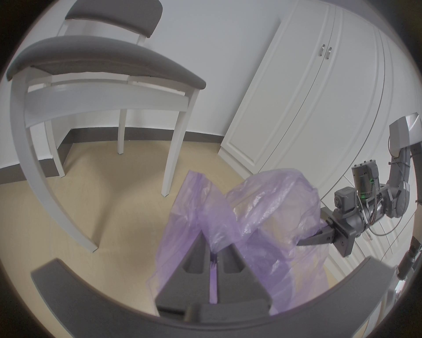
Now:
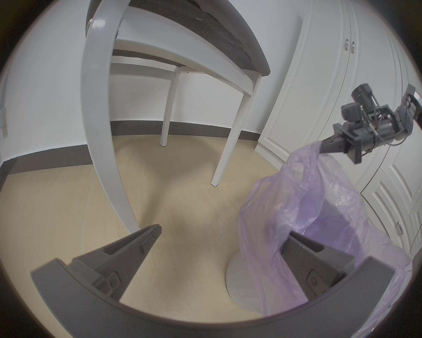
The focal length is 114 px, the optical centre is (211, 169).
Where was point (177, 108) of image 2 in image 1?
[135, 113]
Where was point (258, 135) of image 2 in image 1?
[222, 138]
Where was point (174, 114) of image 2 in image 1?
[131, 119]
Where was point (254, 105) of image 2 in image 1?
[219, 109]
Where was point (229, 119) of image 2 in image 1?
[192, 123]
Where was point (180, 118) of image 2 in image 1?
[139, 123]
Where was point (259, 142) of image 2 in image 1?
[222, 147]
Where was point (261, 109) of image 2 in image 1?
[227, 112]
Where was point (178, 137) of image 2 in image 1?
[138, 143]
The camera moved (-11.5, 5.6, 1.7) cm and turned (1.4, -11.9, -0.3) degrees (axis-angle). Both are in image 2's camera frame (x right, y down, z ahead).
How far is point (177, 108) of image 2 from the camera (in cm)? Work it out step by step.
In image 1: (135, 113)
Lens distortion: too large to triangulate
Estimated depth ~ 65.3 cm
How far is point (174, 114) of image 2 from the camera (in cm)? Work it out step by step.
In image 1: (131, 119)
Lens distortion: too large to triangulate
Estimated depth ~ 66.8 cm
